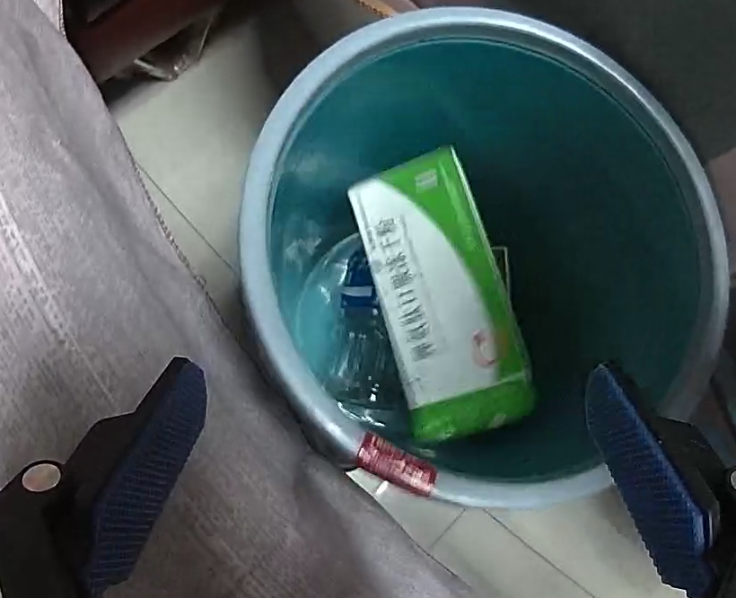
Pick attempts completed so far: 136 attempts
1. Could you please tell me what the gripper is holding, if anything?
Nothing
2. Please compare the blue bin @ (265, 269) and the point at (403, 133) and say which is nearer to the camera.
Going with the blue bin @ (265, 269).
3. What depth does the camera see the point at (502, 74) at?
I'd say 27.5 cm.
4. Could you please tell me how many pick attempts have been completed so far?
136 attempts
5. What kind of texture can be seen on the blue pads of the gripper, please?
Fine ridges
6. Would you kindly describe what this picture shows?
An open gripper is above a round blue-green bin containing a green and white box and a clear plastic bottle, with grey fabric to the left and a tiled floor below.
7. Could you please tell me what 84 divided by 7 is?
12
